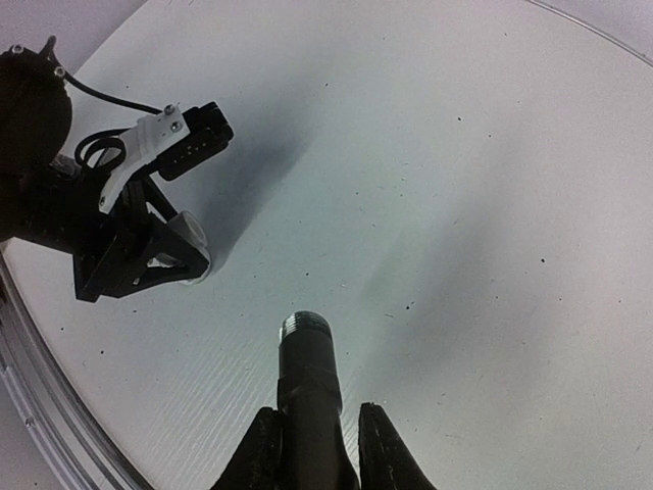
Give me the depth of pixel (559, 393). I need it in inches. Around 8.2 inches.
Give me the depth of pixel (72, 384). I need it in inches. Around 11.6 inches.
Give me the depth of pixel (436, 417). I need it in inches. Around 8.9 inches.
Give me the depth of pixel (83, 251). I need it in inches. Around 7.7 inches.
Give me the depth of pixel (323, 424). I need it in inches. Around 3.2 inches.
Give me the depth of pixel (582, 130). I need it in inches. Around 10.5 inches.
